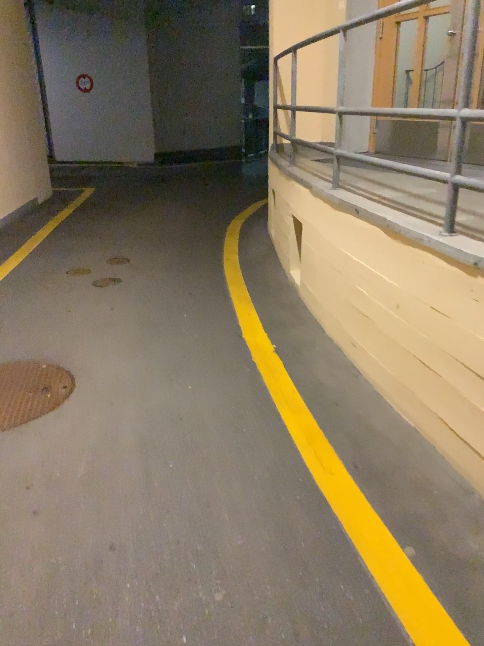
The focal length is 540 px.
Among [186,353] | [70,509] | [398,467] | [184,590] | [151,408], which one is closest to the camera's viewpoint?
[184,590]

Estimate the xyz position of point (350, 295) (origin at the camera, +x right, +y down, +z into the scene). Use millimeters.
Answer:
(640, -121, 3131)

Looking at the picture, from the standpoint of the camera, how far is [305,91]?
14.2ft

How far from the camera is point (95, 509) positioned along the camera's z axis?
82.2 inches

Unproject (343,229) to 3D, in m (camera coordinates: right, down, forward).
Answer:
(0.61, -0.51, 3.18)

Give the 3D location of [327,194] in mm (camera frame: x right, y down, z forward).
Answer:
(548, -768, 3385)

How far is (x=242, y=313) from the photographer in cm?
356

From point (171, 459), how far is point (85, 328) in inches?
65.5

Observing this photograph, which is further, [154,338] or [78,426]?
[154,338]

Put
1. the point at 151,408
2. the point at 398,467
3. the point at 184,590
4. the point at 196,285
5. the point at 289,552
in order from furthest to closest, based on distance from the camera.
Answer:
1. the point at 196,285
2. the point at 151,408
3. the point at 398,467
4. the point at 289,552
5. the point at 184,590

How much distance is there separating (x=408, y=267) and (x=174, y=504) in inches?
57.0

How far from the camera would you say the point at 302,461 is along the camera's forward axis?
7.68 ft

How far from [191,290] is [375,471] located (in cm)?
252

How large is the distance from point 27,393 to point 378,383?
1902 mm

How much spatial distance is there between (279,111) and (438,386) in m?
3.15

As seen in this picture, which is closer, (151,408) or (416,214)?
(416,214)

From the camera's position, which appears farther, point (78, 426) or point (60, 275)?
point (60, 275)

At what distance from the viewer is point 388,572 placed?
177cm

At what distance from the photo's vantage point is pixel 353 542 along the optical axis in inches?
74.7

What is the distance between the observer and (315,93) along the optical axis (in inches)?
166

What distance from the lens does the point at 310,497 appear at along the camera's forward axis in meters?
2.13

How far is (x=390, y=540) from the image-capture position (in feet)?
6.24

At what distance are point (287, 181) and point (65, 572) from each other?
3.50 meters
